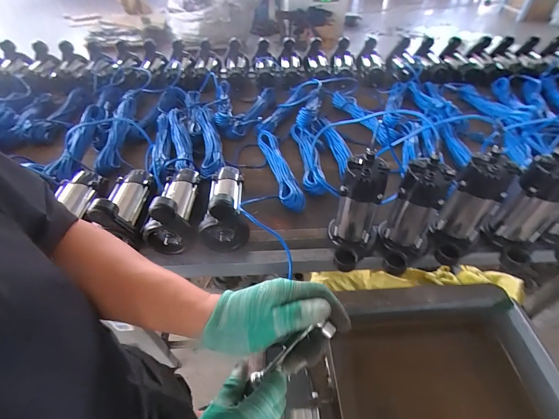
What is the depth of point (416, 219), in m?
0.59
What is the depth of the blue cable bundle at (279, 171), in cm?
91.6
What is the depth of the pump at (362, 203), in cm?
65.5
